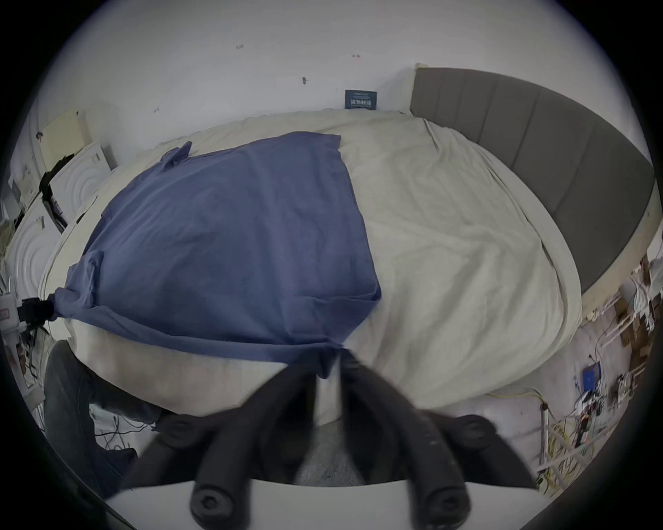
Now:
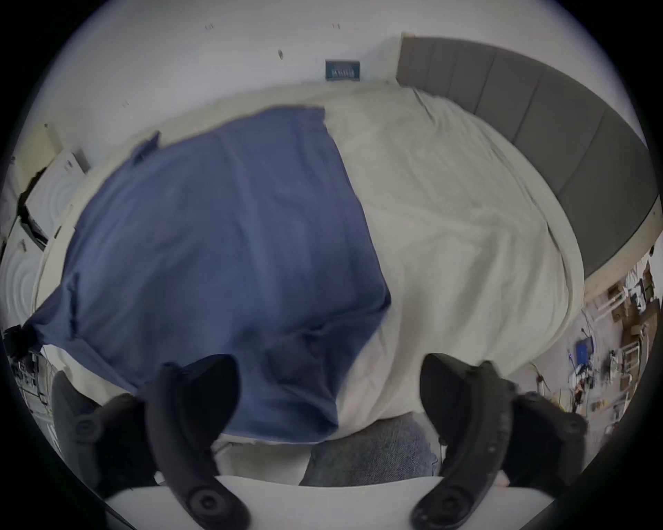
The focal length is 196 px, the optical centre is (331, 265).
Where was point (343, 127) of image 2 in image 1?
[355, 154]
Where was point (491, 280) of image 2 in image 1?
[476, 286]
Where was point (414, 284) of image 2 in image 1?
[402, 283]
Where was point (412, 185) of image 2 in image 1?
[410, 206]
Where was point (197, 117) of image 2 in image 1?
[225, 133]
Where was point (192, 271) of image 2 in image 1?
[217, 259]
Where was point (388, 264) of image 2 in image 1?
[381, 266]
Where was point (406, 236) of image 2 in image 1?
[399, 245]
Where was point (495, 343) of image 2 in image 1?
[480, 342]
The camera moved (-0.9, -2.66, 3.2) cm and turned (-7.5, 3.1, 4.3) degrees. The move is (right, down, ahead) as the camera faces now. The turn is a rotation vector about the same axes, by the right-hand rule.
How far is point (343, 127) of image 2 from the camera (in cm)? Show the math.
In image 1: (355, 154)
Lens distortion: too large to triangulate
Depth by eye ≈ 28.3 cm
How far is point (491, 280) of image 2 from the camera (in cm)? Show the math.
In image 1: (476, 286)
Lens distortion: too large to triangulate
Depth by eye ≈ 15.1 cm
